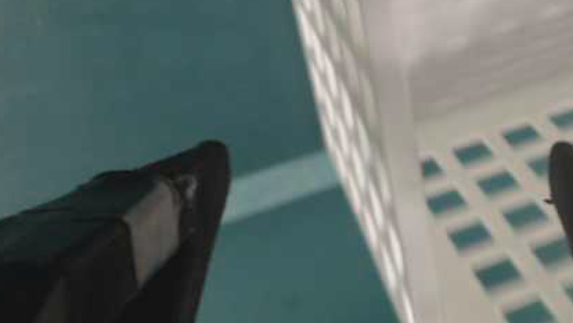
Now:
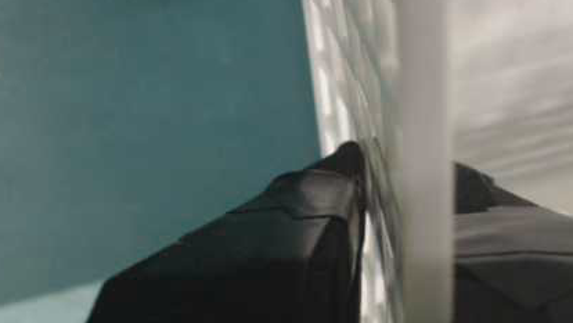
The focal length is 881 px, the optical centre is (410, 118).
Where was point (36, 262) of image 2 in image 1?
hidden
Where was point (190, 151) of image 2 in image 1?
[253, 88]
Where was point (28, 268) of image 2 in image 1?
hidden
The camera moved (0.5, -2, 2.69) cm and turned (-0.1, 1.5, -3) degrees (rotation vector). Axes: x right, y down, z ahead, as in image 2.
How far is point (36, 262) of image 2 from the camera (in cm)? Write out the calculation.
In image 1: hidden, so can't triangulate
Depth by eye ≈ 22.3 cm
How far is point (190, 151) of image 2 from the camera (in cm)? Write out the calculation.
In image 1: (253, 88)
Lens distortion: small
Without the rotation = (253, 88) rotated by (0.1, -1.5, 3) degrees = (231, 77)
Disparity in y = 77 − 151 = -74 px
Pixels from centre = 77 − 118 = -41 px
Depth = (focal length × move down − pixels from centre × move ahead) ÷ disparity = (881 × (-2) − (-41) × 2.69) ÷ (-74) = (-1762 − (-110.29)) ÷ (-74) = -1651.71 ÷ (-74) = 22.3 cm
